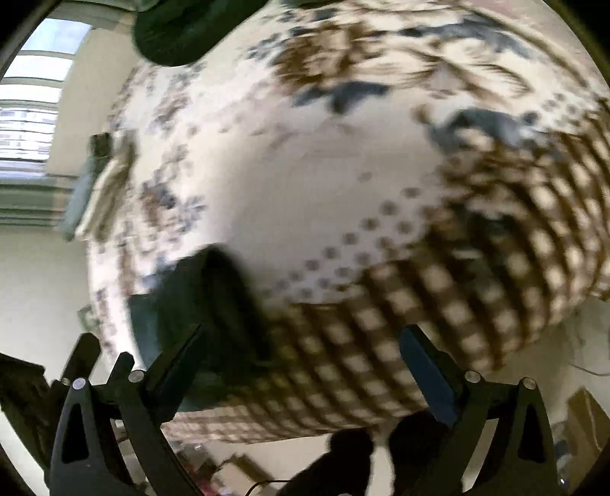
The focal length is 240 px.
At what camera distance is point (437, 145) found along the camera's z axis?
121 mm

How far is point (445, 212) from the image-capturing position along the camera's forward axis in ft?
0.407

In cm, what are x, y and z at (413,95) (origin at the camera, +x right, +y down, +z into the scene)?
(7.9, -11.8, 12.5)

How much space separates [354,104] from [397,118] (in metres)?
0.036

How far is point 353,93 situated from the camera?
0.145 metres

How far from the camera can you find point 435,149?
122mm

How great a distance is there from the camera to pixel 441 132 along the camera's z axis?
11.8 centimetres

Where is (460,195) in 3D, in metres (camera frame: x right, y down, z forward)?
(0.097, -0.038, 0.117)

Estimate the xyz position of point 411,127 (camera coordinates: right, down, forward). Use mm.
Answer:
(73, -88, 128)

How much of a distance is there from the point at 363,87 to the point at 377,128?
0.042 m

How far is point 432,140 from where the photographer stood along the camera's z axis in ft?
0.401

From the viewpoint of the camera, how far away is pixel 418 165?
0.129 m

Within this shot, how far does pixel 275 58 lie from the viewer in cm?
17.9

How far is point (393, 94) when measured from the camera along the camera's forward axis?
0.131 metres
